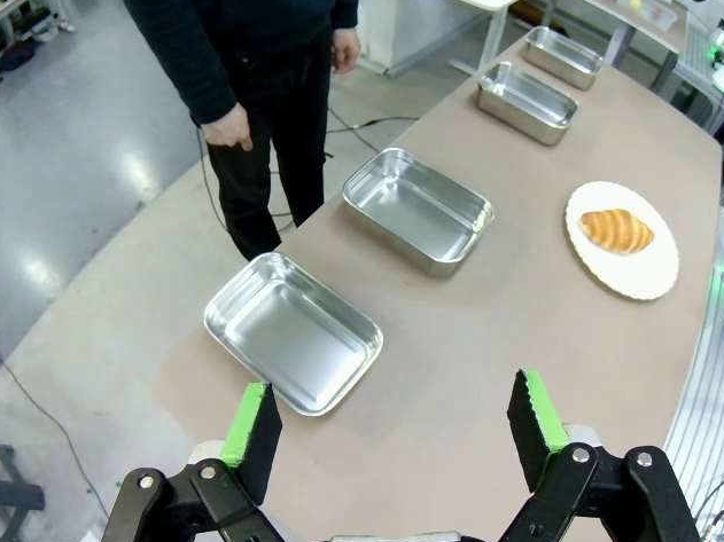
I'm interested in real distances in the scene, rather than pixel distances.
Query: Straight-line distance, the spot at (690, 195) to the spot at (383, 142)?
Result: 142.9 cm
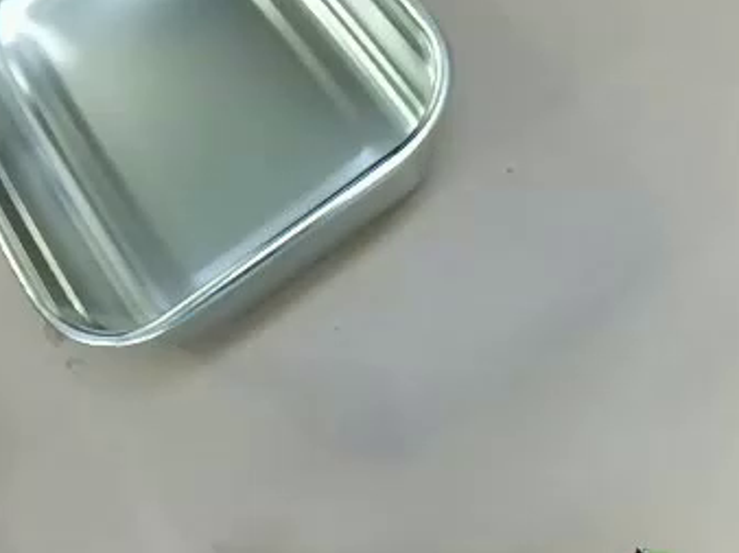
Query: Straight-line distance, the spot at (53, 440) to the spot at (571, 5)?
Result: 22.9 cm
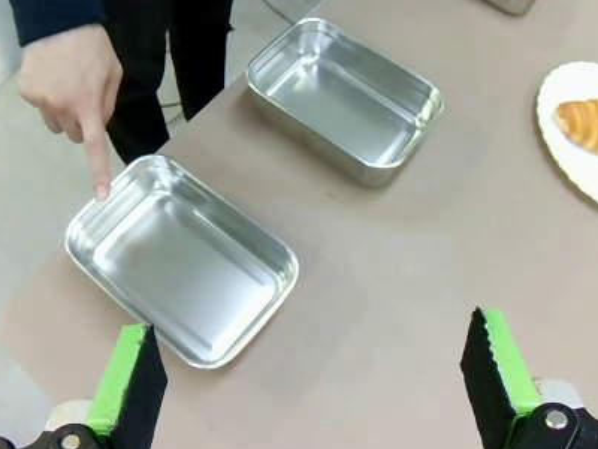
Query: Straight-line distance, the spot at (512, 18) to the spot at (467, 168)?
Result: 27.4 cm
